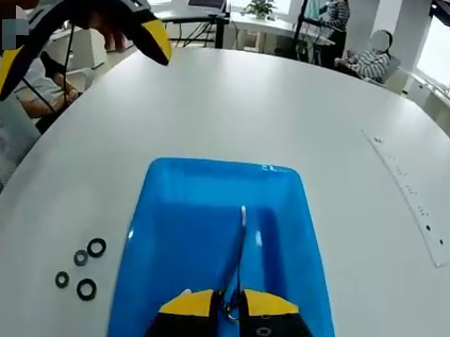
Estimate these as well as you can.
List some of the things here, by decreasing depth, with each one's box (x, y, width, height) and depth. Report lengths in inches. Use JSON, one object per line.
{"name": "black rubber ring", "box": [73, 250, 15, 17], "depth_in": 6.2}
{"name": "black rubber ring", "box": [55, 271, 14, 18], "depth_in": 5.5}

